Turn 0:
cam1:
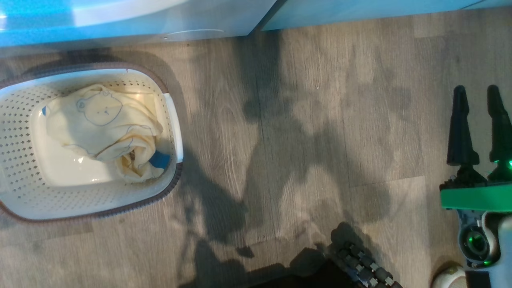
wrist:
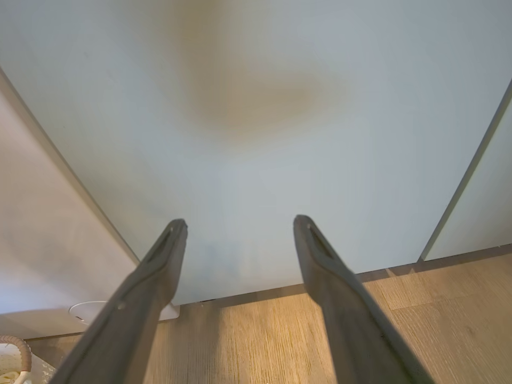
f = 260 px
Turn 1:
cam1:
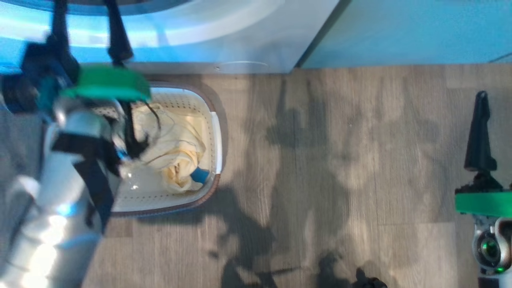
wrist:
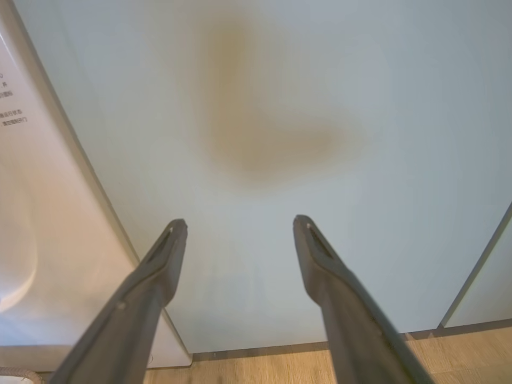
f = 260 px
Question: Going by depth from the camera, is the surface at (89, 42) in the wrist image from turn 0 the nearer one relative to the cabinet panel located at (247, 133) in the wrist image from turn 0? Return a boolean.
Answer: true

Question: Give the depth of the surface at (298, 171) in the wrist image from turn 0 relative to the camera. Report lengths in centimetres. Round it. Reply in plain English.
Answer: 27 cm or so.

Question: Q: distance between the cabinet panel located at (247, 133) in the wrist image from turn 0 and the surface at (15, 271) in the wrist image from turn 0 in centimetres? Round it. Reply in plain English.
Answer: Roughly 35 cm in a straight line.

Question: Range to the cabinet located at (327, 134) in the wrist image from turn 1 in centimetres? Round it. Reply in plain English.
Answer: About 22 cm from the camera.

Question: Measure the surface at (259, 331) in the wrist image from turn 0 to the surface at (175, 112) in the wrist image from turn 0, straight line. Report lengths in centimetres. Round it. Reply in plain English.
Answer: I get 42 cm.

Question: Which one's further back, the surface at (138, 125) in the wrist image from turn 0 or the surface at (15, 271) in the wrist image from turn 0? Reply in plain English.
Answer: Probably the surface at (15, 271) in the wrist image from turn 0.

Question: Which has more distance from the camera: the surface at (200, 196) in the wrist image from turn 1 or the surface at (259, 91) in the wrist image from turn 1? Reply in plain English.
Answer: The surface at (200, 196) in the wrist image from turn 1 is more distant.

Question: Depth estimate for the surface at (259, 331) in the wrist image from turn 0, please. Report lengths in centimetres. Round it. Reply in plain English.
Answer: I'd estimate 47 cm.

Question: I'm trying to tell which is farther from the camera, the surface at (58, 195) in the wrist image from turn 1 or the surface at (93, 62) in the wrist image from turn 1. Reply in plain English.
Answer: The surface at (58, 195) in the wrist image from turn 1.

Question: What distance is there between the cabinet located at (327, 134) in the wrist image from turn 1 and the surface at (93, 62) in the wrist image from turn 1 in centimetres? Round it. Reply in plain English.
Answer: Roughly 18 cm.

